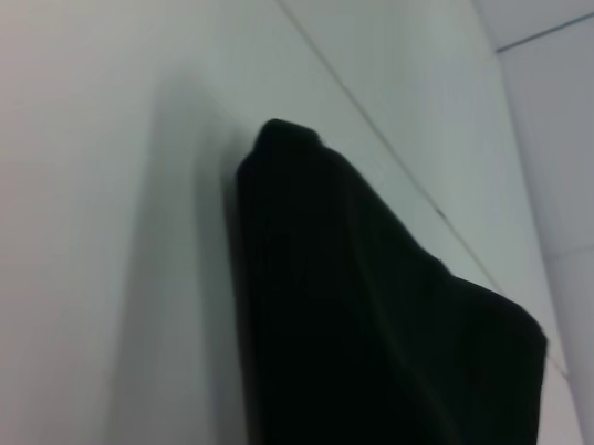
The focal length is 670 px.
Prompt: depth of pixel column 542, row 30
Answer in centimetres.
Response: Roughly 102.6 centimetres.

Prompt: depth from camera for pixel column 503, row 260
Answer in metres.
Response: Roughly 0.679 metres.

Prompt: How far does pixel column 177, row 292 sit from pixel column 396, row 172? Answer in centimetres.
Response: Roughly 26.7 centimetres.

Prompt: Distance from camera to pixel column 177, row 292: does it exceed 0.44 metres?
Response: Nope.

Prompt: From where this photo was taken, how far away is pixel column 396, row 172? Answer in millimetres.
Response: Roughly 446 millimetres.

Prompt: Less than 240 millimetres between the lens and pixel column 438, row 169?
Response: Nope.

